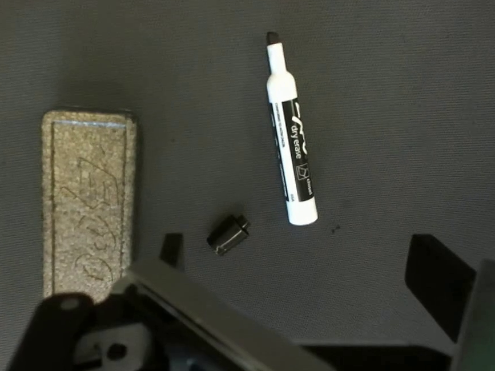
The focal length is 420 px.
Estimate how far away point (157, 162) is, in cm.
26.6
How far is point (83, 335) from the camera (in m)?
0.10
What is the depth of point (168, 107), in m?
0.26
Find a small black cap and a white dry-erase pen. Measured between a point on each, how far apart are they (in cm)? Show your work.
Small black cap: at (229, 234), depth ≈ 26.9 cm
White dry-erase pen: at (290, 135), depth ≈ 26.1 cm
Offset in the image plane ≈ 7.3 cm
Depth offset = 26.9 − 26.1 = 0.8 cm
Distance = √(offset in the image plane² + depth offset²) = √(7.3² + 0.8²) = 7.3 cm
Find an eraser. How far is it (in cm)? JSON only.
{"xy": [91, 199], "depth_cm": 24.1}
